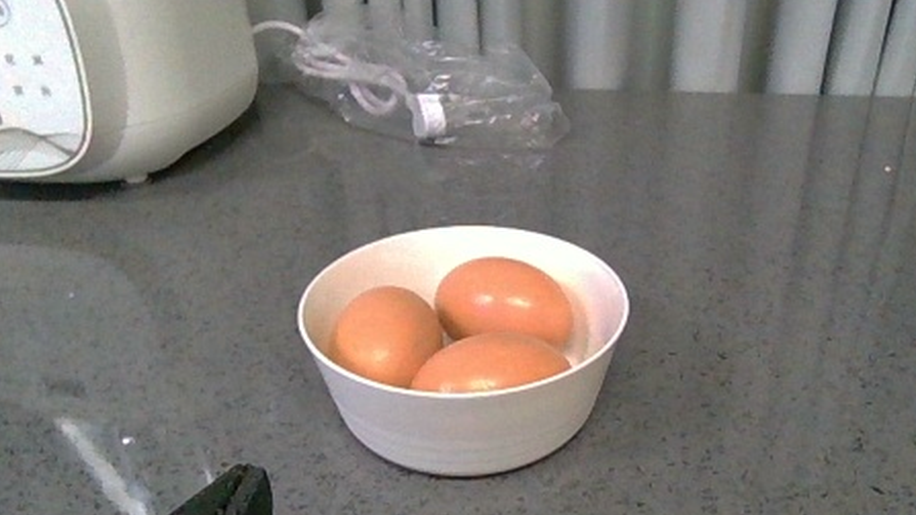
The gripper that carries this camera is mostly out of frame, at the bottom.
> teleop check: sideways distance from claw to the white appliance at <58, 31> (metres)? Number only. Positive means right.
-0.251
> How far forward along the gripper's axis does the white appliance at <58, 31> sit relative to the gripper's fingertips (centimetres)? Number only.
36.0
